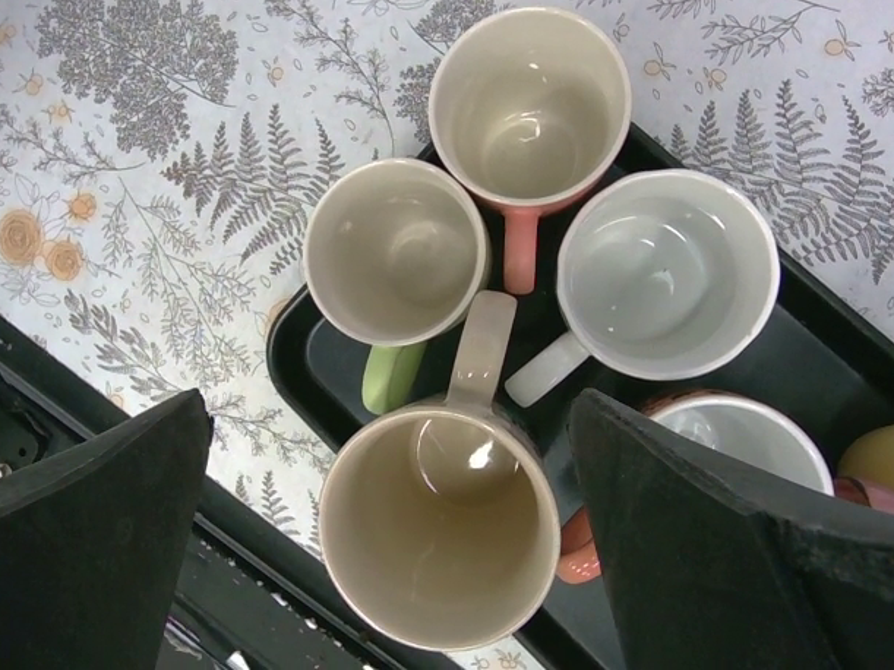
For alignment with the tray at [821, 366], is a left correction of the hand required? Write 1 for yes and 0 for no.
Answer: 0
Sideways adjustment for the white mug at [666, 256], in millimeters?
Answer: right by 148
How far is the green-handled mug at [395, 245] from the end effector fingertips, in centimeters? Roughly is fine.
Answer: 23
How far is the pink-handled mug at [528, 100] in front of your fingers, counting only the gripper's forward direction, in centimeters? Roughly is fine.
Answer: 23
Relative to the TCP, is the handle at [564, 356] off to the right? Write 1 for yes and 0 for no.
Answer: 1
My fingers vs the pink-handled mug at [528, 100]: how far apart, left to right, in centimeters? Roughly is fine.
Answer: right by 7
